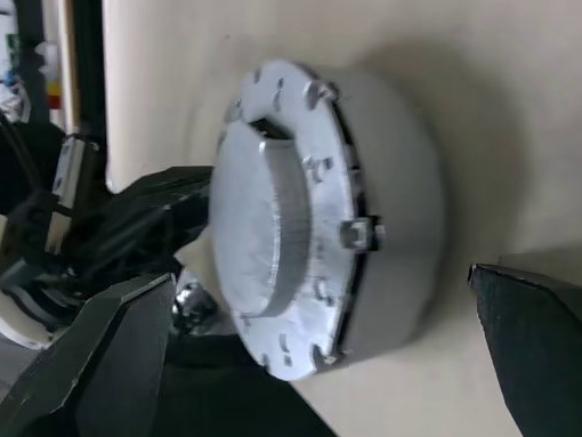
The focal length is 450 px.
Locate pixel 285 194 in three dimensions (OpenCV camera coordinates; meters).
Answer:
(-0.001, -0.005, 0.107)

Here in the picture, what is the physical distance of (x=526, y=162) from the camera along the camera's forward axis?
0.325 feet

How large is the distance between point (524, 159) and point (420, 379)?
0.207 feet

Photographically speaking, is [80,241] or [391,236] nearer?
[391,236]

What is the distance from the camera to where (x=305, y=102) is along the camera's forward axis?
10.6 cm

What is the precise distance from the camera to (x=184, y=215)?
158 mm

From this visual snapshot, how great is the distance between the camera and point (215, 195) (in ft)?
0.479

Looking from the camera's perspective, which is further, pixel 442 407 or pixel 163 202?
pixel 163 202

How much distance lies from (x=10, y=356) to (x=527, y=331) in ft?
0.795

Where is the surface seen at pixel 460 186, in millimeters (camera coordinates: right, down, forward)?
(41, -7, 110)

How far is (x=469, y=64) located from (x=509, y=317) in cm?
6.1

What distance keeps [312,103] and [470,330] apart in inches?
2.56

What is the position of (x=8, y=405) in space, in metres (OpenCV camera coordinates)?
(-0.037, 0.024, 0.055)

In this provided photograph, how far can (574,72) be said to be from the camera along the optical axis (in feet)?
0.304

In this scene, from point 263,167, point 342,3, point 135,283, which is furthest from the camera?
point 342,3

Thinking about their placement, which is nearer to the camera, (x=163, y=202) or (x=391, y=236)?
(x=391, y=236)

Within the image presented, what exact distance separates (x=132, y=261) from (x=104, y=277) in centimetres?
1.4

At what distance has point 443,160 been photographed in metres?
0.114

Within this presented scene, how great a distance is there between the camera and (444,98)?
11.5 centimetres

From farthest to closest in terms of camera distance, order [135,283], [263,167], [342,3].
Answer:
1. [342,3]
2. [263,167]
3. [135,283]

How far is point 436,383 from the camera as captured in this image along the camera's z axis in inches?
4.62

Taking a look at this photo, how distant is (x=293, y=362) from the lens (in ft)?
0.386

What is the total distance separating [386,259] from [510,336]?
0.092 feet
